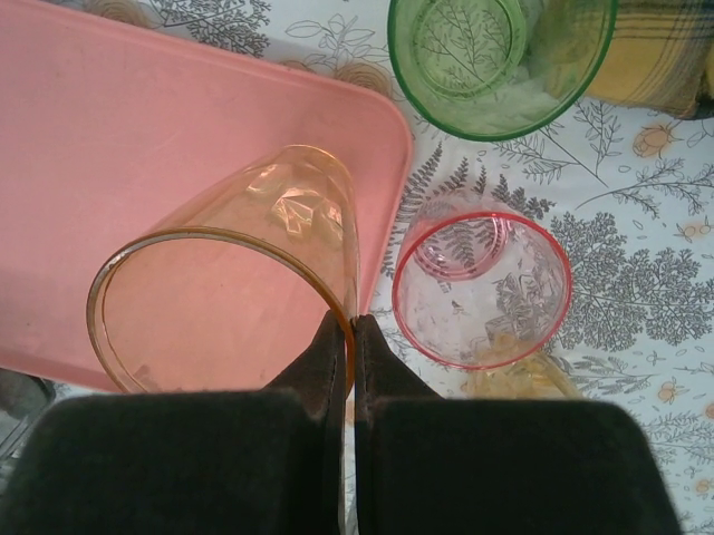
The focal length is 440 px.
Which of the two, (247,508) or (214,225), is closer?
(247,508)

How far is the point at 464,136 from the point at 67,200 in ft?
0.88

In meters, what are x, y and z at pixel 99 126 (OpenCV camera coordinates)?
(-0.164, -0.088, 0.274)

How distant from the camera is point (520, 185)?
27.4 cm

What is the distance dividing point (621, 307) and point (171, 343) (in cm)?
28.9

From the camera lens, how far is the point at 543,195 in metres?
0.28

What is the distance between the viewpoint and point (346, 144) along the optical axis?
0.879 feet

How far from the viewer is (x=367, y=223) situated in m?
0.29

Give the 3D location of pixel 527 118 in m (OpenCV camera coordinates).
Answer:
(0.070, -0.062, 0.183)

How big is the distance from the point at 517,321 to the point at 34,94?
0.32 meters

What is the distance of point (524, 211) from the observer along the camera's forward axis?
280 mm

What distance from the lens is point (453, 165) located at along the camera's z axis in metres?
0.27

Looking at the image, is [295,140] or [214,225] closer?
[214,225]

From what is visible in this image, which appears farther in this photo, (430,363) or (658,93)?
(430,363)

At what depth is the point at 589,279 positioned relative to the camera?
295mm

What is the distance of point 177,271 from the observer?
0.512 feet

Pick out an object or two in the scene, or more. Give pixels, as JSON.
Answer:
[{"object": "amber tumbler", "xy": [245, 256]}, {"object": "pink-rimmed clear glass tumbler", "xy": [479, 288]}, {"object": "green glass tumbler", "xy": [502, 56]}]

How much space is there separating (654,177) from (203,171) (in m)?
0.28
